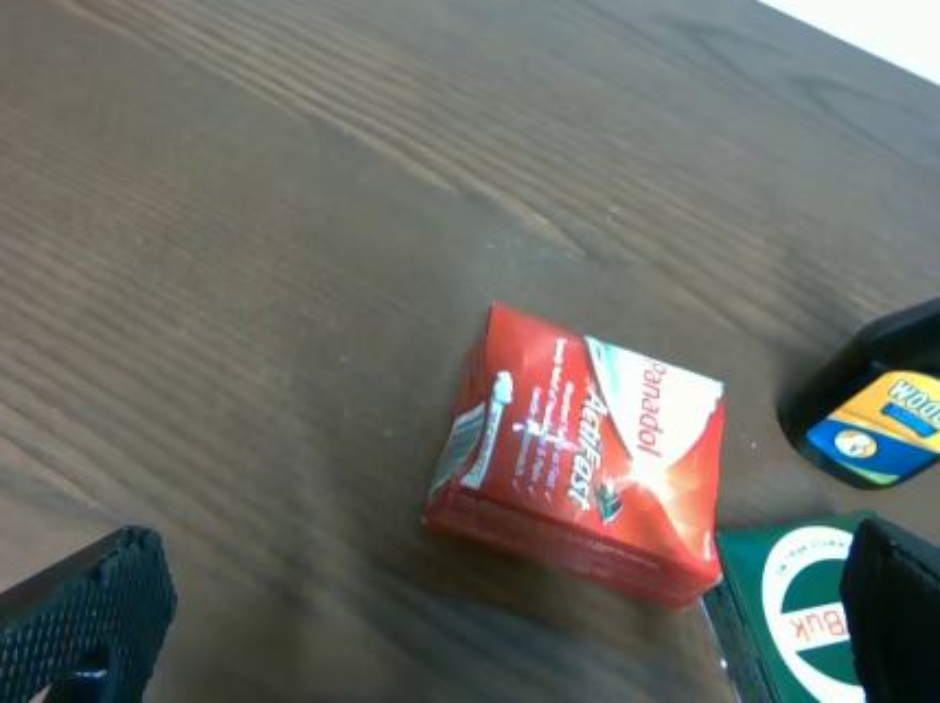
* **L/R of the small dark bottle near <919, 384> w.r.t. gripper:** right
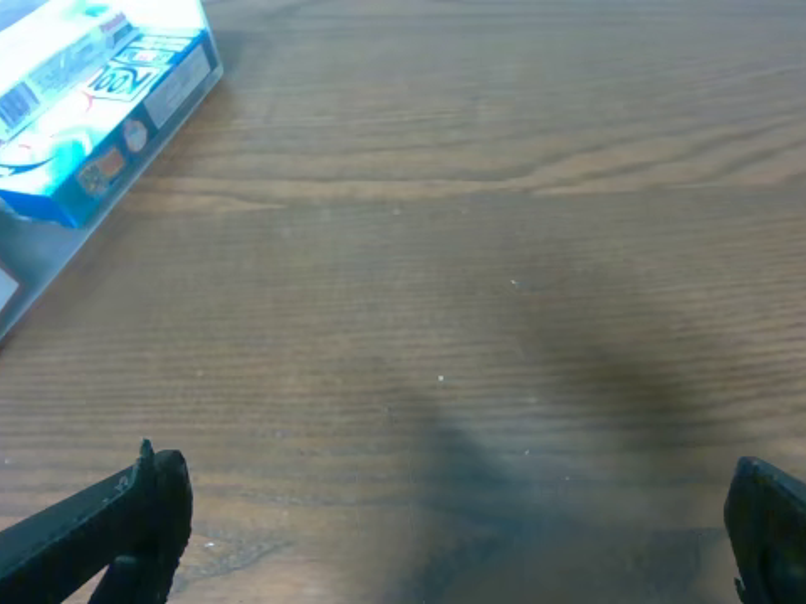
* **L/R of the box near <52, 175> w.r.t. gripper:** left
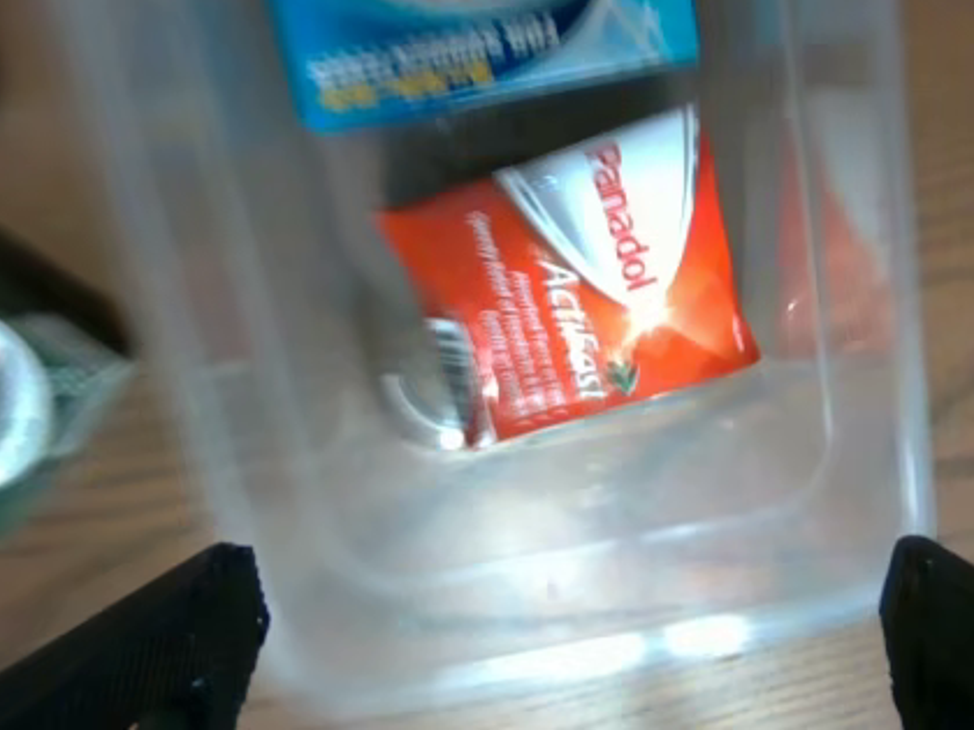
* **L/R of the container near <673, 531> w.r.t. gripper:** right
